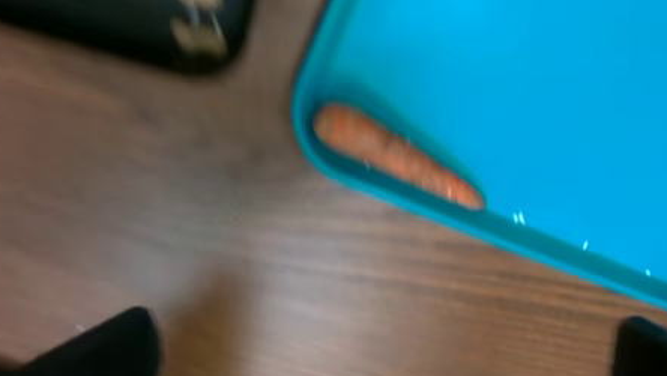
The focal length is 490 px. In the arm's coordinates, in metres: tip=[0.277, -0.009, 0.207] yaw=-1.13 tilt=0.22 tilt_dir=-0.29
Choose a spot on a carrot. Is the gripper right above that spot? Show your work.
Carrot: pixel (347, 130)
Spot straight below the gripper: (337, 125)
Error right in the picture ~ 0.005 m
Error up in the picture ~ -0.003 m
Picture right, in the arm's axes = (cos(yaw), sin(yaw)) = (cos(-1.13), sin(-1.13)) = (0.427, -0.904)
Picture up, in the arm's axes = (-sin(yaw), cos(yaw)) = (0.904, 0.427)
Move = error right * picture right + error up * picture up = 0.005 * (0.427, -0.904) + (-0.003) * (0.904, 0.427) = (-0.001, -0.006) m
Goal = tip + move = (0.277, -0.009) + (-0.001, -0.006) = (0.276, -0.015) m
Length of the move = sqrt((-0.001)**2 + (-0.006)**2) = 0.006 m
Lined up (within 0.02 m)? 0.006 < 0.02, so yes
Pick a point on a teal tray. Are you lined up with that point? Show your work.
Teal tray: pixel (601, 39)
Spot straight below the gripper: (337, 125)
Error right in the picture ~ 0.167 m
Error up in the picture ~ 0.046 m
Picture right, in the arm's axes = (cos(yaw), sin(yaw)) = (cos(-1.13), sin(-1.13)) = (0.427, -0.904)
Picture up, in the arm's axes = (-sin(yaw), cos(yaw)) = (0.904, 0.427)
Move = error right * picture right + error up * picture up = 0.167 * (0.427, -0.904) + 0.046 * (0.904, 0.427) = (0.113, -0.131) m
Goal = tip + move = (0.277, -0.009) + (0.113, -0.131) = (0.390, -0.140) m
Length of the move = sqrt(0.113**2 + (-0.131)**2) = 0.173 m
Lined up (within 0.02 m)? 0.173 >= 0.02, so no
